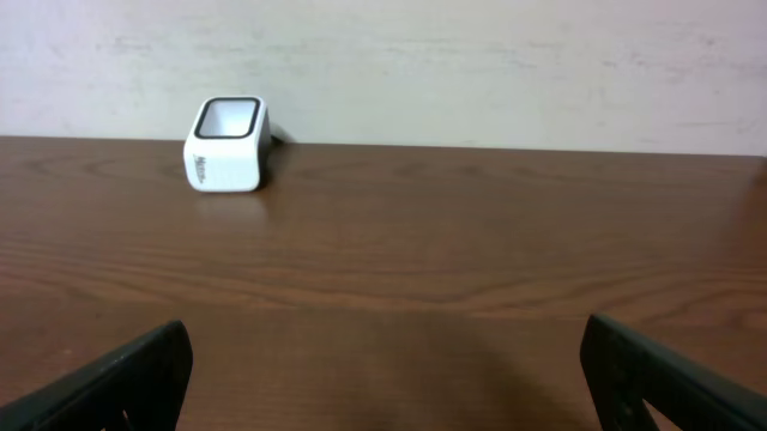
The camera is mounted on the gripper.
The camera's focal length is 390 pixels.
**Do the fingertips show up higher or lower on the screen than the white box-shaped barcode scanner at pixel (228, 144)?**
lower

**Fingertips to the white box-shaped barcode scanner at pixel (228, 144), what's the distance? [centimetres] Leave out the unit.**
41.1

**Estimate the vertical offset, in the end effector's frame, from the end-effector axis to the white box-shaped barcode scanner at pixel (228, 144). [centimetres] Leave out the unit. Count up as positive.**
-4.2

